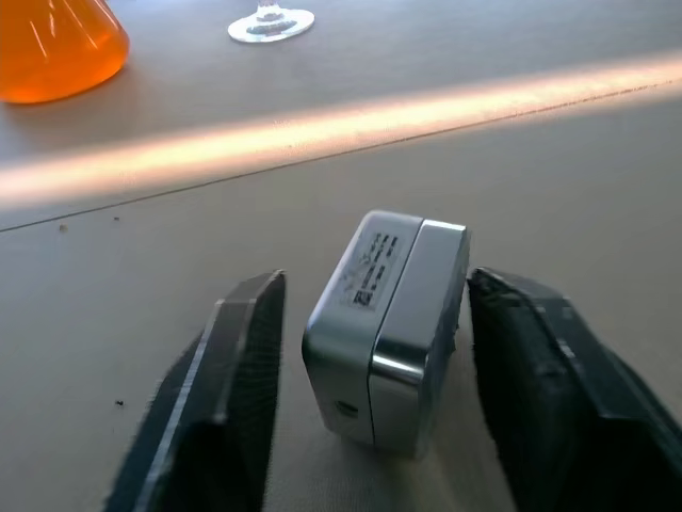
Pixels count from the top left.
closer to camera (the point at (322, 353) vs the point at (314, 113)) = point at (322, 353)
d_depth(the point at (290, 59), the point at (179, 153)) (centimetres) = 6.3
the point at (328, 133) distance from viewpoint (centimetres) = 18.9
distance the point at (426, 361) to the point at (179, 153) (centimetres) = 16.1
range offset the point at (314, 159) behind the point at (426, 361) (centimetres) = 10.4
